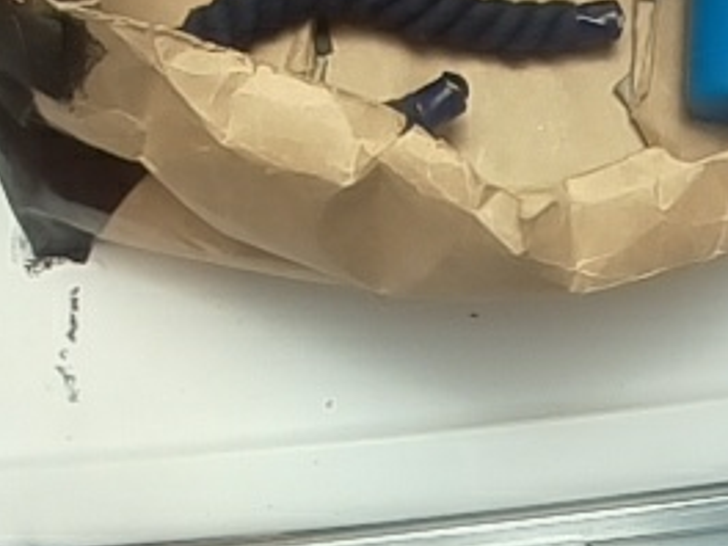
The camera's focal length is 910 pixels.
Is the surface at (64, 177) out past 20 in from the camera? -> No.
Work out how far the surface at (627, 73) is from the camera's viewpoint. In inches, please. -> About 11.4 in.
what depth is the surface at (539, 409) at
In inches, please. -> About 11.0 in.
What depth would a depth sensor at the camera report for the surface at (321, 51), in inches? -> About 11.5 in.
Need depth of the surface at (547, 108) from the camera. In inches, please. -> About 11.4 in.
